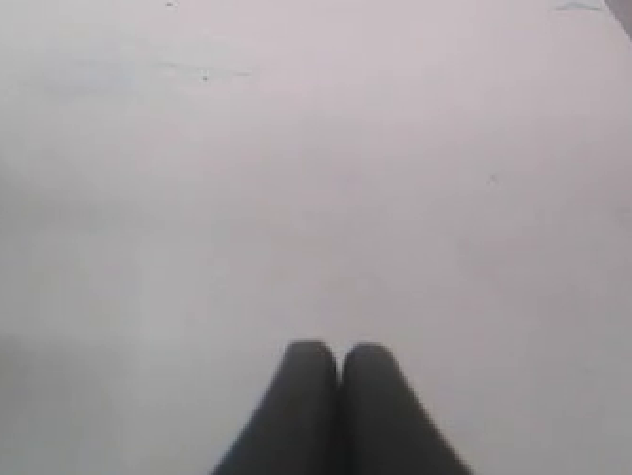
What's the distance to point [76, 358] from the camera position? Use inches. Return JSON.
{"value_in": 12.5}
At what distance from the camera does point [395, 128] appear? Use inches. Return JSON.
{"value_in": 17.7}
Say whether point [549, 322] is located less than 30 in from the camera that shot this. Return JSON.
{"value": true}
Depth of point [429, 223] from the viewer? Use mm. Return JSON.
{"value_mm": 394}
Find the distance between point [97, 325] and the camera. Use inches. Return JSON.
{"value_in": 13.0}
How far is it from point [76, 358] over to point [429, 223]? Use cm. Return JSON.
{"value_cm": 15.5}
